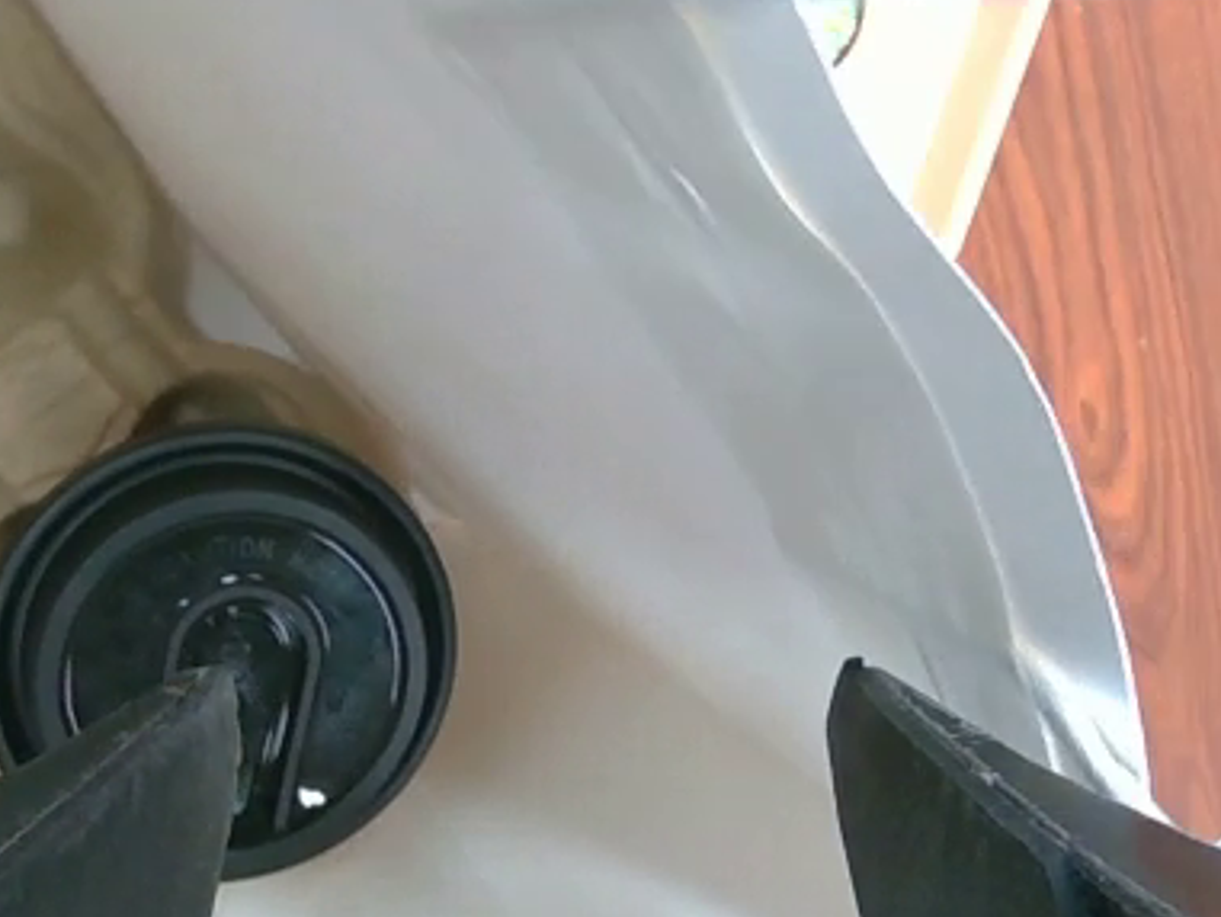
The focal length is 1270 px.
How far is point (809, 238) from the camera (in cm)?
13.2
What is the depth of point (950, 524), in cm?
14.9
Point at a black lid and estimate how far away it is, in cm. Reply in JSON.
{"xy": [241, 549], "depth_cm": 23.5}
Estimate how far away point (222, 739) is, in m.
0.146
